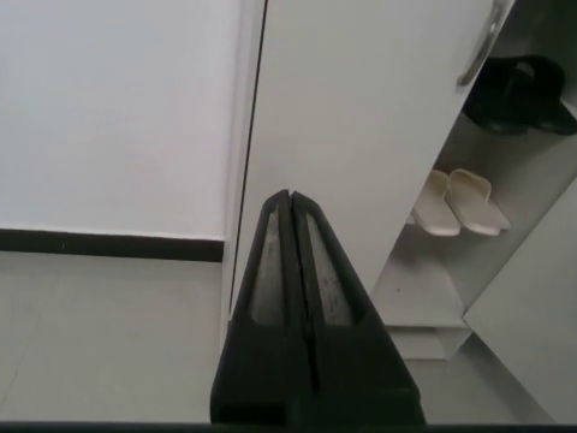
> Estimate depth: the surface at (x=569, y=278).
Approx. 61.5 cm
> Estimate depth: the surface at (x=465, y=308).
Approx. 82.6 cm
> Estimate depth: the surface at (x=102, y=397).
Approx. 69.5 cm
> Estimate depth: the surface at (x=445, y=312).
Approx. 81.8 cm
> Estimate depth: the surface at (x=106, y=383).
Approx. 71.3 cm
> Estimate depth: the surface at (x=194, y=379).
Approx. 74.8 cm
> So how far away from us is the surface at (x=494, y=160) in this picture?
Approx. 76.4 cm
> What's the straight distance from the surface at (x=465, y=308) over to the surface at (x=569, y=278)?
Approx. 23.8 cm
